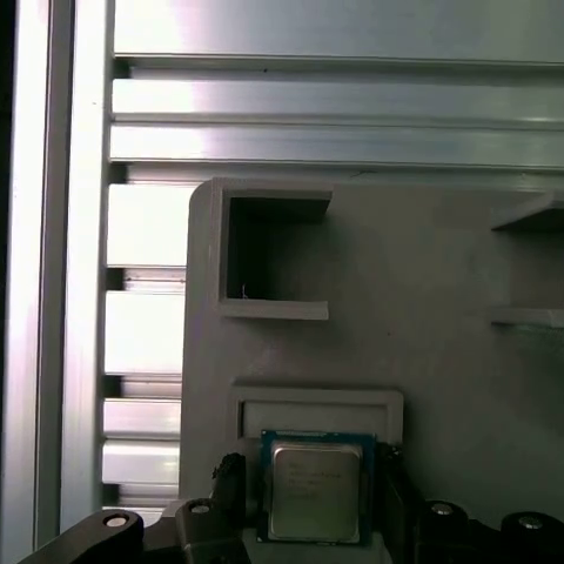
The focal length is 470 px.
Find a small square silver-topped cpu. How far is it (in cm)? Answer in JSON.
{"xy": [314, 475], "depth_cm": 15.0}
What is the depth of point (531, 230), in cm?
16.2
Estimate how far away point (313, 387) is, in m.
0.165
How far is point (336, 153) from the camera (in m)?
0.175
